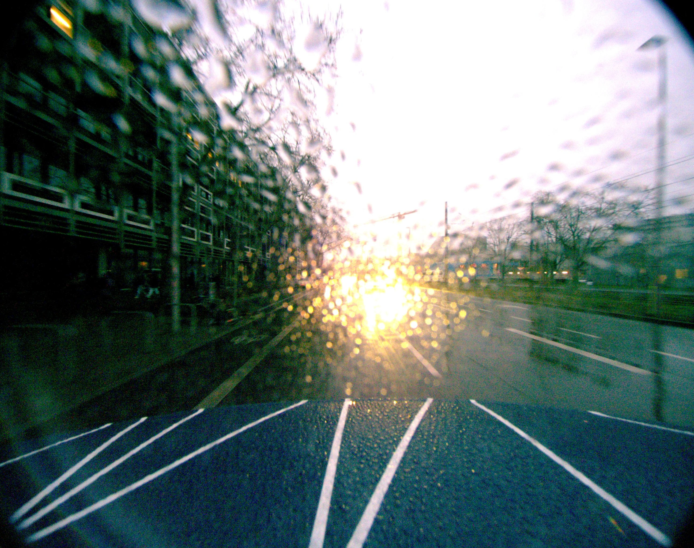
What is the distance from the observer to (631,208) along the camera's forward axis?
148 ft

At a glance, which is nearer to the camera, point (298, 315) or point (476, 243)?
point (298, 315)

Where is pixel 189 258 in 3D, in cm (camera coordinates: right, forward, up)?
(-1518, 2326, 175)

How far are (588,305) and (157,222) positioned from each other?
2901cm

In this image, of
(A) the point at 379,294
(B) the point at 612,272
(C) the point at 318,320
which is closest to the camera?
(C) the point at 318,320

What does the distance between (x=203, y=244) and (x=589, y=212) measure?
6489 cm

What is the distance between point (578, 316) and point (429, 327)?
6108 millimetres

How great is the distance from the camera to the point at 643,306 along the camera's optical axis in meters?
11.0

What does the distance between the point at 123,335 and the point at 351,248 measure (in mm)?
48162

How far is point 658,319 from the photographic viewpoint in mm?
7631

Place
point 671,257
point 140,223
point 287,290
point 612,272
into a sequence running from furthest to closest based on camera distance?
point 612,272, point 671,257, point 287,290, point 140,223

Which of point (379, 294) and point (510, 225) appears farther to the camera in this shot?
point (510, 225)

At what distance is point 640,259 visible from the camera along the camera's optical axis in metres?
35.1

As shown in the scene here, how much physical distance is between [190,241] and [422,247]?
26.8 m

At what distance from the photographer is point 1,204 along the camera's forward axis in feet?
30.0

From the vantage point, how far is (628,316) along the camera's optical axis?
836 centimetres

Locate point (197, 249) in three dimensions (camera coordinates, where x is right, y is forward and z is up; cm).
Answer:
(-1325, 2145, 240)

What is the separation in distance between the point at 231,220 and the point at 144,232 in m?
12.6

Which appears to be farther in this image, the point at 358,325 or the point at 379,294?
the point at 379,294

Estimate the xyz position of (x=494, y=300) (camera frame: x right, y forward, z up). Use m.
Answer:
(8.86, 14.78, -1.44)

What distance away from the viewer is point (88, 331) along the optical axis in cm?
725

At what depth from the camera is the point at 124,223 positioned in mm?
14291

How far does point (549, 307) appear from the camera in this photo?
35.4 ft
